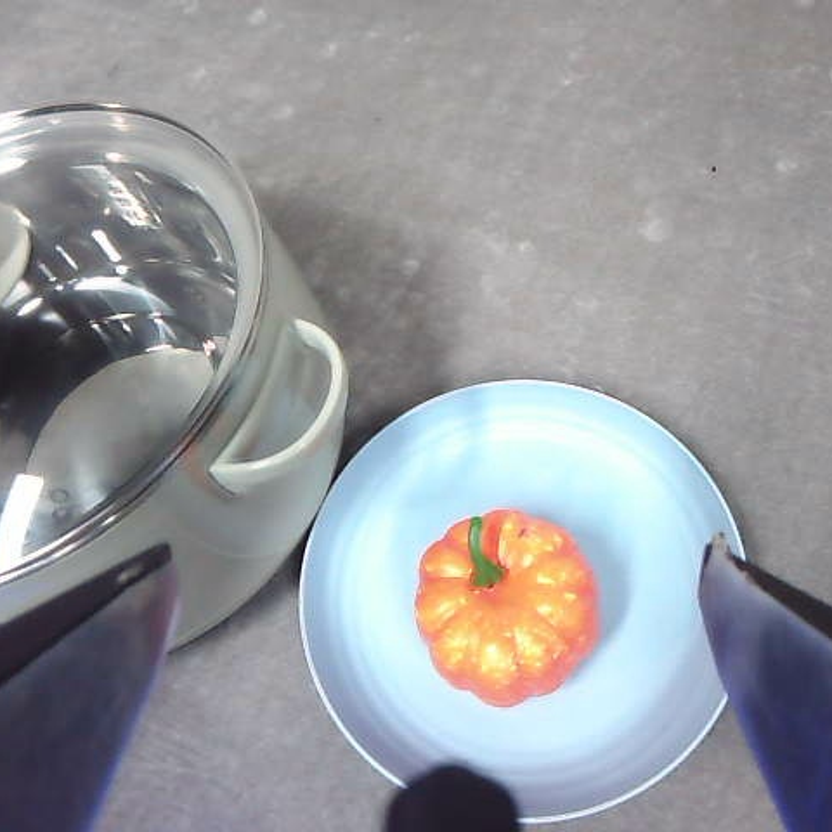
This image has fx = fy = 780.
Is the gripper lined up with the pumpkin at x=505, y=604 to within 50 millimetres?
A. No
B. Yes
A. No
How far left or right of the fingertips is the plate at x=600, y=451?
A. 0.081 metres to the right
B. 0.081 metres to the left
A. 0.081 metres to the right
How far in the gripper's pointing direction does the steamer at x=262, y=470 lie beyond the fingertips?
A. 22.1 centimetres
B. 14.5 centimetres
B. 14.5 centimetres
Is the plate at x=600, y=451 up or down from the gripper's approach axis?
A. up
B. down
B. down
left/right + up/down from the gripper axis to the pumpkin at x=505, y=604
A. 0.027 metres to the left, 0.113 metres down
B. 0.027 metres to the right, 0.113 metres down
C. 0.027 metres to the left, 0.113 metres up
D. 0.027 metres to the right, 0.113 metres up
B. 0.027 metres to the right, 0.113 metres down
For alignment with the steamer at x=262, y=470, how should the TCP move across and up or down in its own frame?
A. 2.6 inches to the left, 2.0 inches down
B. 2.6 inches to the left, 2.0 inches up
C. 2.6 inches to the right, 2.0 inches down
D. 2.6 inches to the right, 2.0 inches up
A. 2.6 inches to the left, 2.0 inches down
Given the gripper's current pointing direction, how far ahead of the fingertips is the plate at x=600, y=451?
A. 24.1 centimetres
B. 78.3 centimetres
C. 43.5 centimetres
A. 24.1 centimetres
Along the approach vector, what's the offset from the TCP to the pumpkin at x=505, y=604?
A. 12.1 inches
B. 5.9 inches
B. 5.9 inches
